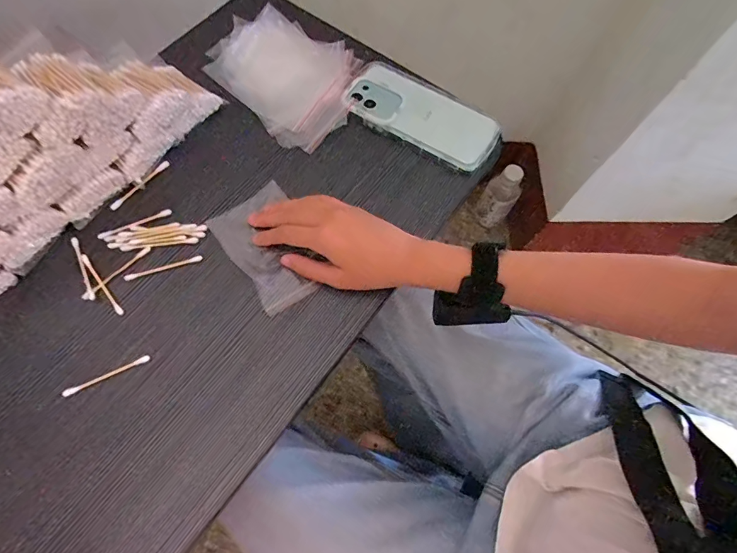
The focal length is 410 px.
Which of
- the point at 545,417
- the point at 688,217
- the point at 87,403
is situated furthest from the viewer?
the point at 688,217

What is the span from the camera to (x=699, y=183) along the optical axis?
0.666m

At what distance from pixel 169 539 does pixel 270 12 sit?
517 mm

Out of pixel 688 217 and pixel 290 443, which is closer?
pixel 290 443

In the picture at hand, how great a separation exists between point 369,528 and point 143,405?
9.34 inches

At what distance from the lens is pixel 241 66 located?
0.435 m

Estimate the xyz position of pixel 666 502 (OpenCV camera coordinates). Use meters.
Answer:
(0.225, 0.170, 0.307)

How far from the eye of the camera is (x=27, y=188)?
332 mm

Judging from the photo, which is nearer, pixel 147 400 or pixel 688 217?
pixel 147 400

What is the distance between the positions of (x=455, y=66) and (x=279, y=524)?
0.700 m

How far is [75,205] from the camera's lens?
37.7 cm

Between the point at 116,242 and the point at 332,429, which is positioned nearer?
the point at 116,242

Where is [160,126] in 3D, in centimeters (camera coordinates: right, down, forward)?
(-20.1, -14.5, 39.4)

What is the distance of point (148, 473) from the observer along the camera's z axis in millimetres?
340

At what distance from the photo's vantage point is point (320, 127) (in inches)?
16.80

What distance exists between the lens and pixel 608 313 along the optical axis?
0.320 meters

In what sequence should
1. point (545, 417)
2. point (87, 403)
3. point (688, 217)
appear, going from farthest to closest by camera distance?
point (688, 217) > point (545, 417) > point (87, 403)

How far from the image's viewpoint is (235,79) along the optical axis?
43.3cm

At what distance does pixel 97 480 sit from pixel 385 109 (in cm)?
42.9

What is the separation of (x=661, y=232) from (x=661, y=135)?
0.294 m

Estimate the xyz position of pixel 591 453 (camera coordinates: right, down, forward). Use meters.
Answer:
(0.197, 0.156, 0.359)

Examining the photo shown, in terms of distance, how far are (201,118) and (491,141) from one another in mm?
306

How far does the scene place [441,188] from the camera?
0.426m
